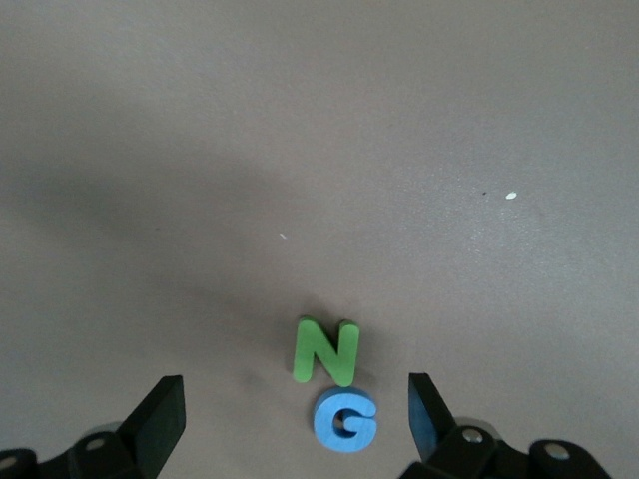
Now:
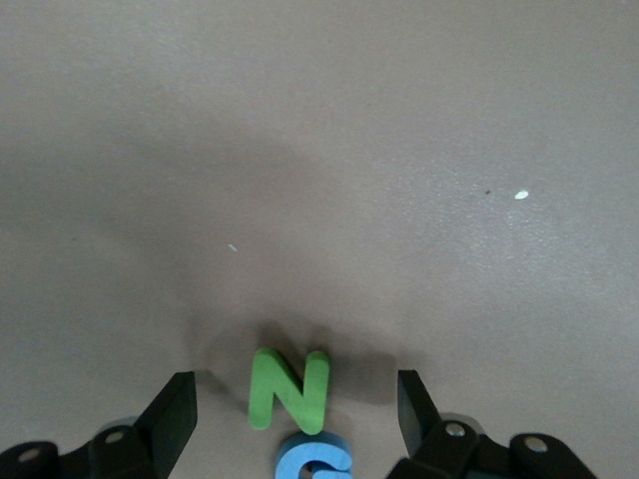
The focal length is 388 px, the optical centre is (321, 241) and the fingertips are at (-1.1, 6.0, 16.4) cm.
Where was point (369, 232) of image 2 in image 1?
[390, 224]
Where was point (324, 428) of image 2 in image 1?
[354, 381]
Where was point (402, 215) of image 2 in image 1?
[417, 211]
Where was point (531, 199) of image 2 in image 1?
[519, 199]
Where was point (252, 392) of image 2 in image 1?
[297, 351]
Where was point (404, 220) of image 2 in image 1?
[418, 215]
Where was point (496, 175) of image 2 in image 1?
[491, 180]
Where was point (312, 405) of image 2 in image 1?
[344, 363]
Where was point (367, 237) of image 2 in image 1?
[389, 228]
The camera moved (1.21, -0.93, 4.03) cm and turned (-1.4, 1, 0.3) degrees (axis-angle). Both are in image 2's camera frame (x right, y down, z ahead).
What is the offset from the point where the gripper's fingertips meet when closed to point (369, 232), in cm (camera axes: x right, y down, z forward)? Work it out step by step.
Match in image 1: (390, 224)
Lens distortion: small
With the camera's turn undone = (390, 224) rotated by (1.4, -1, -0.3) degrees = (383, 214)
Shift in y = 214 − 232 = -18 px
Pixels from centre = 214 − 241 = -27 px
Depth = (focal length × move down − pixels from centre × move ahead) ÷ shift = (388 × (-0.93) − (-27) × 4.03) ÷ (-18) = (-360.84 − (-108.81)) ÷ (-18) = -252.03 ÷ (-18) = 14.0 cm
Right of the camera = (x − centre x) × depth ÷ focal length = (369 − 321) × 14.0 ÷ 388 = 1.7 cm
Down from the camera = (y − centre y) × depth ÷ focal length = (232 − 241) × 14.0 ÷ 388 = -0.3 cm
Offset = (right, down, depth) − fingertips = (1.7, -0.3, 14.0) − (-1.1, 6.0, 16.4) = (2.8, -6.3, -2.4) cm
If I closed now, would that point be between the fingertips? no
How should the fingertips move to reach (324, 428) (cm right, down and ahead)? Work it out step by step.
Match in image 1: (354, 381)
Lens distortion: small
With the camera's turn undone = (354, 381) rotated by (1.4, -1, -0.3) degrees = (348, 370)
Shift in y = 370 − 428 = -58 px
Pixels from centre = 370 − 241 = 129 px
Depth = (focal length × move down − pixels from centre × move ahead) ÷ shift = (388 × (-0.93) − 129 × 4.03) ÷ (-58) = (-360.84 − 519.87) ÷ (-58) = -880.71 ÷ (-58) = 15.2 cm
Right of the camera = (x − centre x) × depth ÷ focal length = (324 − 321) × 15.2 ÷ 388 = 0.1 cm
Down from the camera = (y − centre y) × depth ÷ focal length = (428 − 241) × 15.2 ÷ 388 = 7.3 cm
Offset = (right, down, depth) − fingertips = (0.1, 7.3, 15.2) − (-1.1, 6.0, 16.4) = (1.2, 1.3, -1.2) cm
If I closed now, would that point be between the fingertips? maybe
